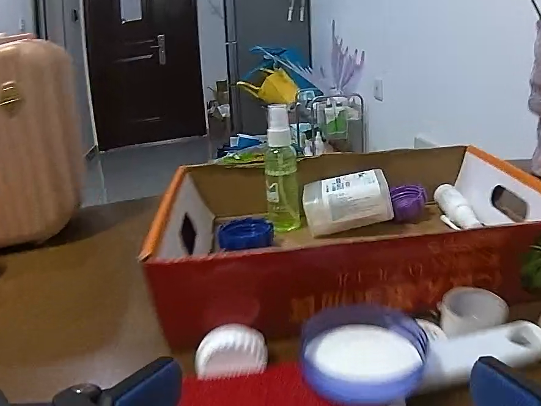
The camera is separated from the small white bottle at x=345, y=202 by 43.3 centimeters.
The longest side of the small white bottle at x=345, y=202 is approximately 8.3 centimeters.
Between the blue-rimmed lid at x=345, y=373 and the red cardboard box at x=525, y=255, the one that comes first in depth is the blue-rimmed lid.
